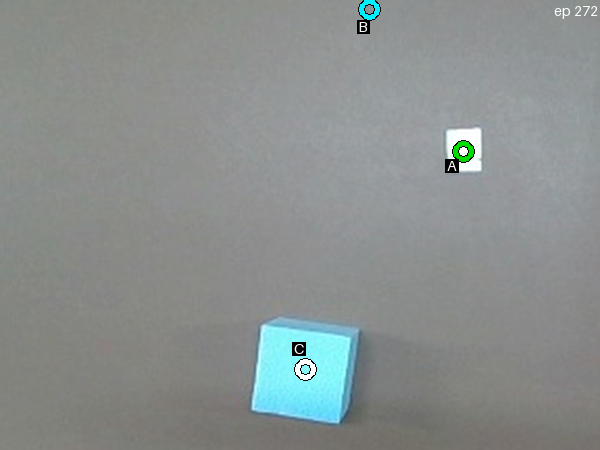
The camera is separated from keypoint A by 57.7 cm.
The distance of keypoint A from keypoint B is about 11.8 cm.
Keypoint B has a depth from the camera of 58.9 cm.
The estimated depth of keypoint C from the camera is 53.2 cm.
